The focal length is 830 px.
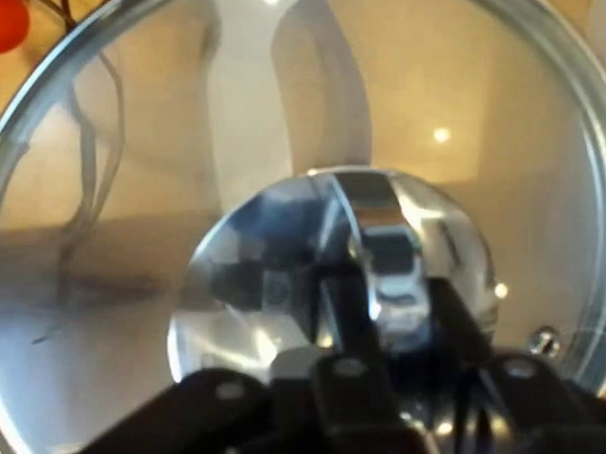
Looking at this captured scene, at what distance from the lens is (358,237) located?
163 millimetres

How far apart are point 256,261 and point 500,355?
0.063m

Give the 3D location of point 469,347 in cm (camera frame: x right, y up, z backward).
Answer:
(2.7, -2.0, -13.9)

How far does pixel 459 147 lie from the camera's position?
0.216 meters

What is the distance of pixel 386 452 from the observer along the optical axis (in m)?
0.099

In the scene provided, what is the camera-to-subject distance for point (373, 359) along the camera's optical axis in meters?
0.131

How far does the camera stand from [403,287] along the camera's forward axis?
0.506 feet

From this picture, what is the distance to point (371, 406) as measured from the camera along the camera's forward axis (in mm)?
115

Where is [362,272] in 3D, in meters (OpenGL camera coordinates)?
(0.011, -0.009, -0.164)

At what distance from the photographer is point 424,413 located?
148mm

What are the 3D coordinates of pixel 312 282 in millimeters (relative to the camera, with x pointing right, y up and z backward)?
(2, -12, -174)

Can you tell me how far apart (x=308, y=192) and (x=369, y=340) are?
48 mm

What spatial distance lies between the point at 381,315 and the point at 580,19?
0.222 metres

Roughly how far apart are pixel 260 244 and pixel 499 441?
0.254 feet

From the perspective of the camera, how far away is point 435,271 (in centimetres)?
18.0

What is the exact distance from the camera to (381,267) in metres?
0.156
